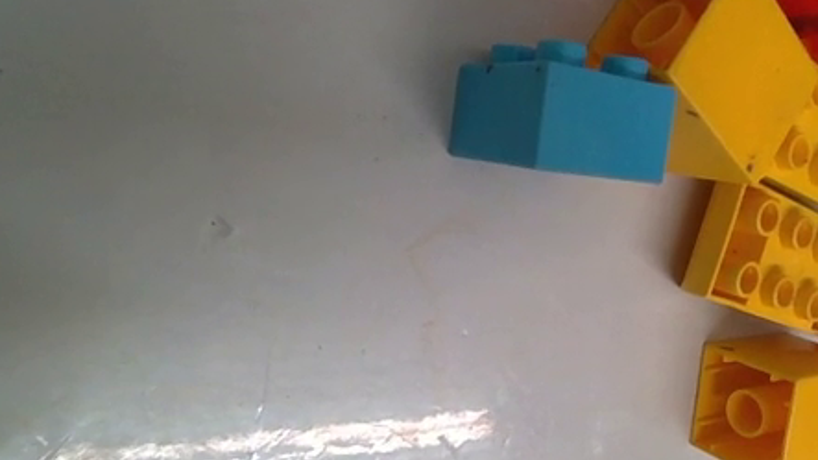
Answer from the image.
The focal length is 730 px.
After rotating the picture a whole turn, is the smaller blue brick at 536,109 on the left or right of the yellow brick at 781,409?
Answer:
left
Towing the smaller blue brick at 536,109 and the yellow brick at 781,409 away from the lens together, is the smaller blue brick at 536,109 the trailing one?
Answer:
yes
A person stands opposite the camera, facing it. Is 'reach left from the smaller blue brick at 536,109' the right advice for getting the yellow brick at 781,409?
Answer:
yes
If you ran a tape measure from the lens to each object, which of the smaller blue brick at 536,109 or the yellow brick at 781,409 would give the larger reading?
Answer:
the yellow brick
